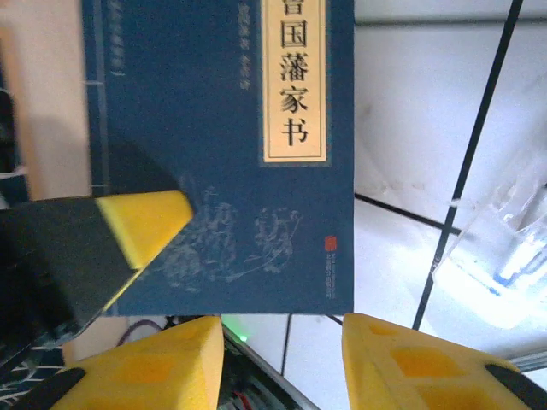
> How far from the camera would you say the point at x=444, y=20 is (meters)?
It's about 0.162 m away.
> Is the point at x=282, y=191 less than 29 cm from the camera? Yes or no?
yes
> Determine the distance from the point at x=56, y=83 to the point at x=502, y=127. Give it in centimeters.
50.9 cm
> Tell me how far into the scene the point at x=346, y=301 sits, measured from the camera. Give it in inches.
Close to 6.5 in.
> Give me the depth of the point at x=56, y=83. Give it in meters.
Approximately 0.447 m.
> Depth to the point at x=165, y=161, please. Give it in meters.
Somewhere near 0.165 m.
